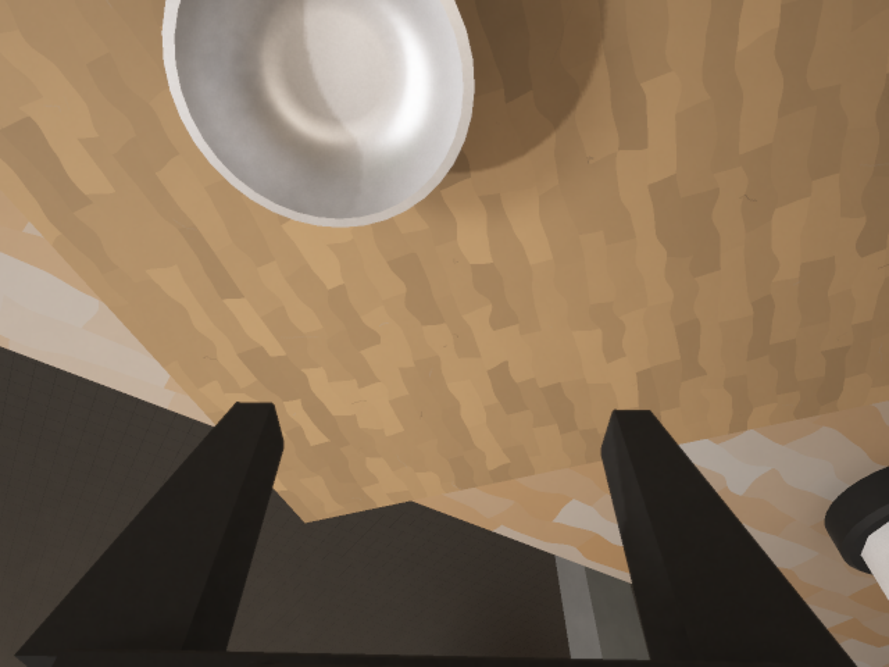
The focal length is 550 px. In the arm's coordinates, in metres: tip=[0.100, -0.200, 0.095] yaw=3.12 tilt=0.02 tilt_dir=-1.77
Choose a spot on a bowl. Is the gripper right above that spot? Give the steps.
Bowl: pixel (322, 99)
Spot straight below the gripper: (446, 185)
Offset right in the picture ≈ -0.039 m
Offset up in the picture ≈ 0.030 m
Picture right, in the arm's axes = (cos(yaw), sin(yaw)) = (cos(3.12), sin(3.12)) = (-1.000, 0.022)
Picture up, in the arm's axes = (-sin(yaw), cos(yaw)) = (-0.022, -1.000)
Move = offset right × picture right + offset up × picture up = -0.039 × (-1.000, 0.022) + 0.030 × (-0.022, -1.000) = (0.038, -0.031) m
New position = tip + move = (0.100, -0.200) + (0.038, -0.031) = (0.138, -0.231) m
Length of the move = √(0.038² + (-0.031)²) = 0.049 m
Lined up (within 0.02 m)? 0.049 ≥ 0.02, so no
